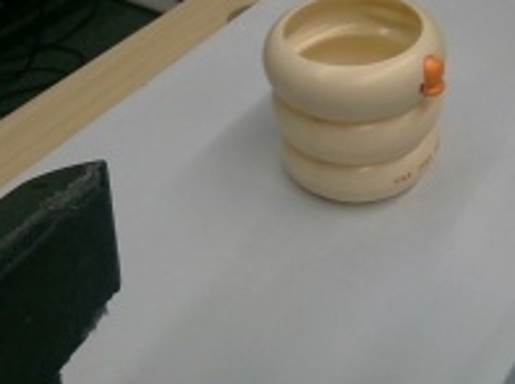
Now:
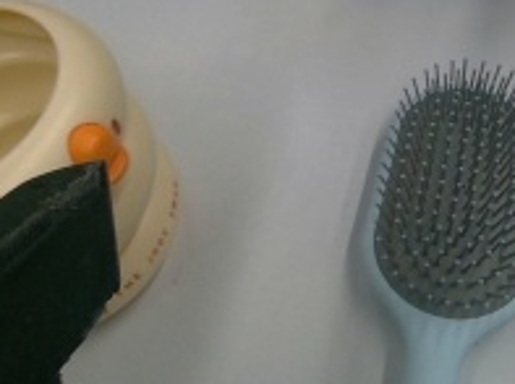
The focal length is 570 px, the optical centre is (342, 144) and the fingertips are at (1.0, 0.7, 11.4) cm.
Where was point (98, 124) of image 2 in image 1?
[437, 61]
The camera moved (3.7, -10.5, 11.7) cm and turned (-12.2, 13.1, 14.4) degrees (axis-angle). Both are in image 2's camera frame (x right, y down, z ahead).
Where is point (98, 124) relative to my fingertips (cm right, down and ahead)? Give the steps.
Match in image 1: (437, 61)
Lens distortion: small
Corrected for the turn = (437, 61) rotated by (12.2, -13.1, -14.4) degrees = (268, -73)
Shift in y = -73 - 124 = -197 px
Pixels from centre = -73 - 144 = -217 px
Depth = (focal length * move down - pixels from centre * move ahead) / shift = (570 * (-10.5) - (-217) * 11.7) / (-197) = (-5985 - (-2538.9)) / (-197) = -3446.1 / (-197) = 17.5 cm
Right of the camera = (x - centre x) * depth / focal length = (98 - 342) * 17.5 / 570 = -7.5 cm
Down from the camera = (y - centre y) * depth / focal length = (124 - 144) * 17.5 / 570 = -0.6 cm
Offset = (right, down, depth) - fingertips = (-7.5, -0.6, 17.5) - (1.0, 0.7, 11.4) = (-8.5, -1.3, 6.1) cm
Would closing now pinch that exact spot? no
